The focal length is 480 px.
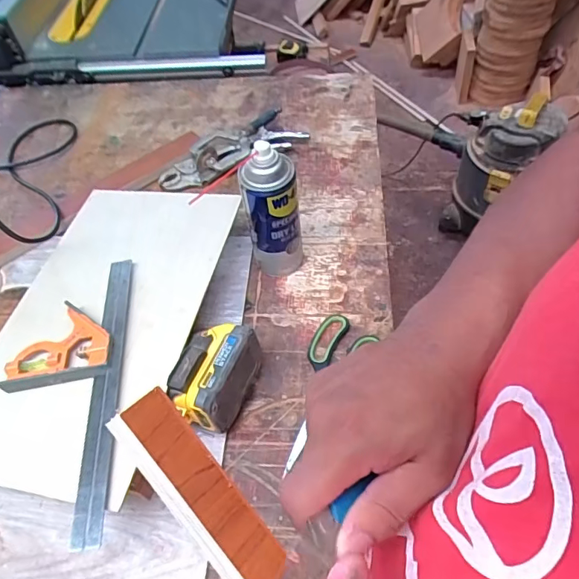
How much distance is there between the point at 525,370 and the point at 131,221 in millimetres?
525

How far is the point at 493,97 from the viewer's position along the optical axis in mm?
2172

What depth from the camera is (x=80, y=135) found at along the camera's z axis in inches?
33.27

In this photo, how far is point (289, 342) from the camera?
1.922ft

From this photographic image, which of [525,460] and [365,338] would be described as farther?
[365,338]

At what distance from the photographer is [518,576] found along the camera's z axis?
0.18 meters

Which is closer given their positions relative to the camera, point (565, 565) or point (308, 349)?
point (565, 565)

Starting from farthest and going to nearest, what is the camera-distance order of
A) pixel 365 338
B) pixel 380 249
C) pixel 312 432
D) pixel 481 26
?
1. pixel 481 26
2. pixel 380 249
3. pixel 365 338
4. pixel 312 432

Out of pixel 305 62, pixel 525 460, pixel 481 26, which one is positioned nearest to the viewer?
pixel 525 460

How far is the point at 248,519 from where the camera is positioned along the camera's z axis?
0.21 metres

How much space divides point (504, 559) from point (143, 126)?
0.84m

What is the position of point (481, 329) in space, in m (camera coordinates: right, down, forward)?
(0.104, 0.022, 0.258)

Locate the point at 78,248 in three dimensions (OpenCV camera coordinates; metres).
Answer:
(-0.264, -0.052, 0.598)

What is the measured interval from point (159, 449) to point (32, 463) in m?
0.32

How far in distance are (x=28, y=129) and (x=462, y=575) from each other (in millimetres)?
987

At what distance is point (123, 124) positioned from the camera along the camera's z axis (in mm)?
853

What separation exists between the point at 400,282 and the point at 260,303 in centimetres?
112.9

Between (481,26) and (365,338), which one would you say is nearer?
(365,338)

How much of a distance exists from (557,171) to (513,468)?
0.708ft

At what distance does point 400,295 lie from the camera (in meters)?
1.64

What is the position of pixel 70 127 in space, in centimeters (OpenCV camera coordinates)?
(-39.2, -29.0, 85.5)

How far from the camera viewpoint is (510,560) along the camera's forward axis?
18.5cm

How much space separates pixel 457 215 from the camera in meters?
1.66
